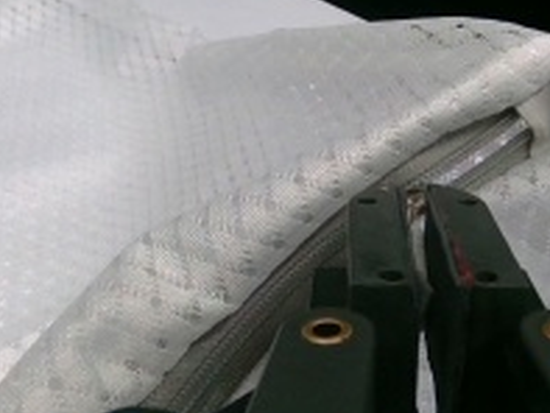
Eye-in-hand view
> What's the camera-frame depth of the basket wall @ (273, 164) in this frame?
no basket wall in this image
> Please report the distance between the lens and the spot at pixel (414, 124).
about 116 mm
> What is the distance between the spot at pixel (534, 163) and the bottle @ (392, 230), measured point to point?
bottle not found
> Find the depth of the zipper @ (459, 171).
about 122 mm
